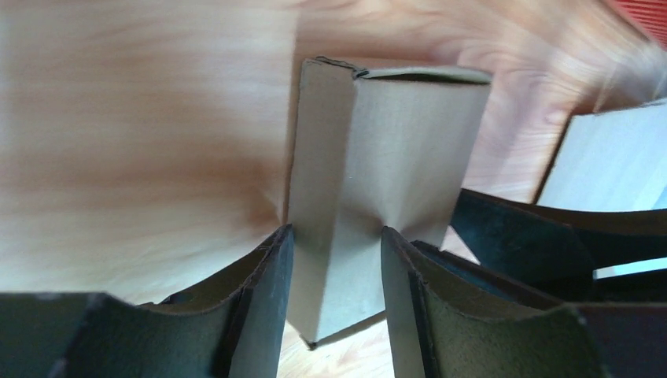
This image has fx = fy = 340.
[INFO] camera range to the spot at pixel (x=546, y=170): 313 mm.
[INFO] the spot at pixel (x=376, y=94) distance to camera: 117 mm.
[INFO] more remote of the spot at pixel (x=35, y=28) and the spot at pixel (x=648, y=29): The spot at pixel (x=648, y=29).
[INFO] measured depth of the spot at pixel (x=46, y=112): 89 mm.
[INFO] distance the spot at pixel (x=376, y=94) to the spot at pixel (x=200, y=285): 81 mm.
